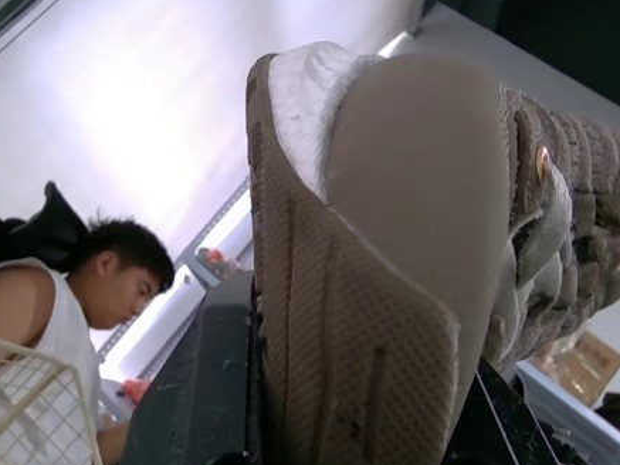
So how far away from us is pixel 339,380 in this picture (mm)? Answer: 58 mm
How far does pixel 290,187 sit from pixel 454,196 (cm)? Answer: 1.8 cm
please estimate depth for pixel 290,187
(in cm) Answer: 6.2 cm
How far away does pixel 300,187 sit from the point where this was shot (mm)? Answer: 62 mm
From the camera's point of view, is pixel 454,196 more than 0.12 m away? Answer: no
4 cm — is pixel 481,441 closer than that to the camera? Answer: no
